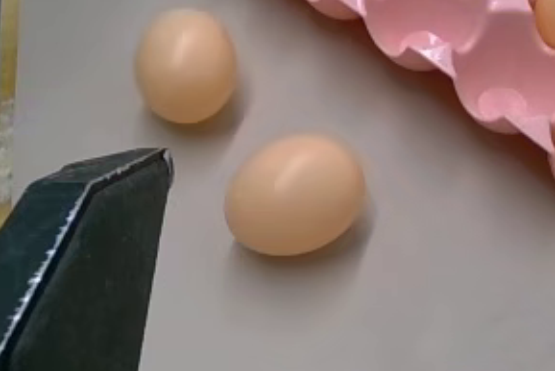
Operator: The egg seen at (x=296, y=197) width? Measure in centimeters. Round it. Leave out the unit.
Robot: 5
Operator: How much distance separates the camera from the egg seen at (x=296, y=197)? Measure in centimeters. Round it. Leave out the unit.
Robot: 24
